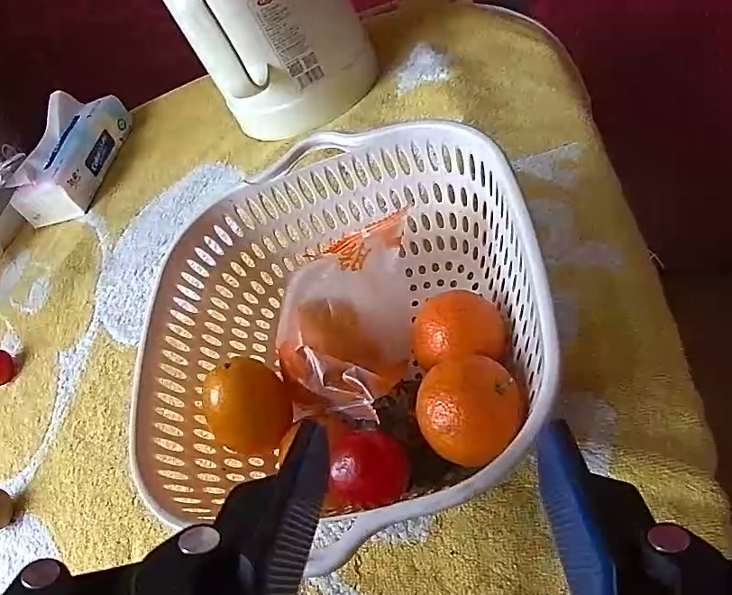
The estimated depth of the spot at (497, 279) from the camera is 233 millimeters.
The estimated depth of the spot at (483, 116) from the camera is 336 millimeters.
The estimated depth of the spot at (623, 370) from the camera is 217 millimeters.
The estimated depth of the spot at (1, 401) from the camera is 373 millimeters.
The estimated depth of the spot at (224, 369) from the camera is 220 millimeters.
The estimated depth of the spot at (441, 157) from the camera is 235 millimeters.
The distance from the camera to the spot at (276, 40) is 343 millimeters.
The Euclidean distance from the spot at (224, 369) to the spot at (497, 279) measures 121 millimeters.
